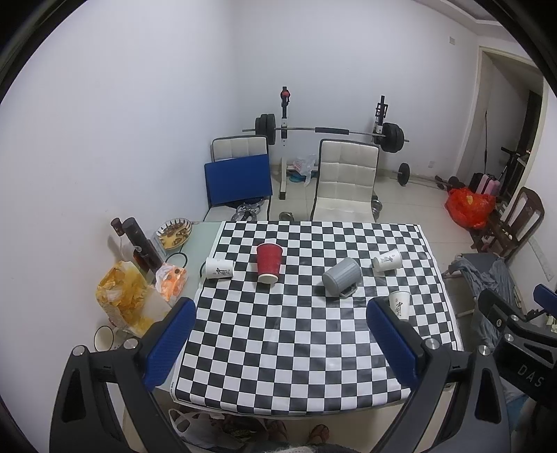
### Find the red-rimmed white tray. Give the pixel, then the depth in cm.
not visible

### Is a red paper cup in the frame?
yep

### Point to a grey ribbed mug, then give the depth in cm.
x=341, y=278, 61 cm

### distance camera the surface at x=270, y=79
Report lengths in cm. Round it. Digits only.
179

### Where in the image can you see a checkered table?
x=296, y=348

